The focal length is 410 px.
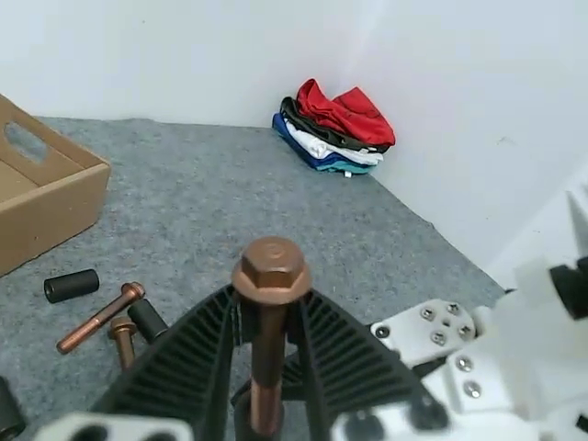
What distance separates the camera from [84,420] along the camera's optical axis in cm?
7.2

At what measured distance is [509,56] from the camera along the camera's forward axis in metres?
0.613

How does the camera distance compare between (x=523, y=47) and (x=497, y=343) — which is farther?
(x=523, y=47)

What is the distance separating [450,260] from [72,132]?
56.3 centimetres

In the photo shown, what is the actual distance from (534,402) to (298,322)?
2.89 inches

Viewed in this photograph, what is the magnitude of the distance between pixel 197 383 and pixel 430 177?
70.1cm

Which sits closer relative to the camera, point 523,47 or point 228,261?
point 228,261

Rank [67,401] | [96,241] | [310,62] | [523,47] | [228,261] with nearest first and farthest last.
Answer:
1. [67,401]
2. [96,241]
3. [228,261]
4. [523,47]
5. [310,62]

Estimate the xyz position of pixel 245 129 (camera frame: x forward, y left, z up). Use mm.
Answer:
(717, 80, 158)

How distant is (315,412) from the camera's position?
0.085 metres

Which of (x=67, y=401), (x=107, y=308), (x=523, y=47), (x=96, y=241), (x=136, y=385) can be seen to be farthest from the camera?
(x=523, y=47)

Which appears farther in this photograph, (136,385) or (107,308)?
(107,308)

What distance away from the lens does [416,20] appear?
0.696 meters

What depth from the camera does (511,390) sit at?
12.7cm

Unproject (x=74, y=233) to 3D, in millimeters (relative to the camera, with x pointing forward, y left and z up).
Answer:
(364, 190, -12)

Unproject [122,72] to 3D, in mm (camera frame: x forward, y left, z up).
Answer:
(518, 211, 184)

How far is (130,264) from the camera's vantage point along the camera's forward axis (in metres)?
0.372

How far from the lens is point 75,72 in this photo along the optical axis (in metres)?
0.483

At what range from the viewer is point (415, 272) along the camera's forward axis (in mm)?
584

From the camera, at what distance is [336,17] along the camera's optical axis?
696 millimetres

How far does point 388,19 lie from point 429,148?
0.778 feet

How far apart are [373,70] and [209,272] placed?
0.538 meters

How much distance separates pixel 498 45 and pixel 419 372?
0.621 metres
